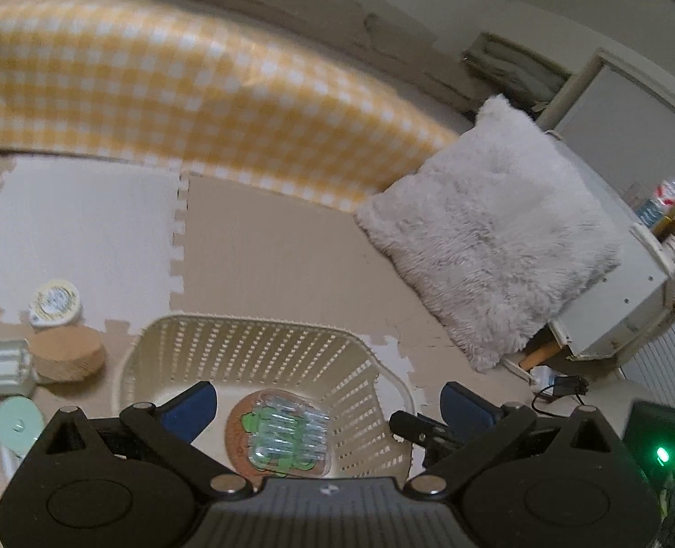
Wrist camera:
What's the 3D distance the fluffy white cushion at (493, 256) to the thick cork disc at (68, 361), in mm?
522 millimetres or so.
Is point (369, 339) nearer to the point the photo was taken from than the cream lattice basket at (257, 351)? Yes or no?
no
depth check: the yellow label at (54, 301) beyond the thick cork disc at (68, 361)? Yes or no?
yes
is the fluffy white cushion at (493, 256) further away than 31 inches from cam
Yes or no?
no
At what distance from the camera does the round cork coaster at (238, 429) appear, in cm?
25.4 centimetres from the camera.
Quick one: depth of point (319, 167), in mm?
Around 549 millimetres.
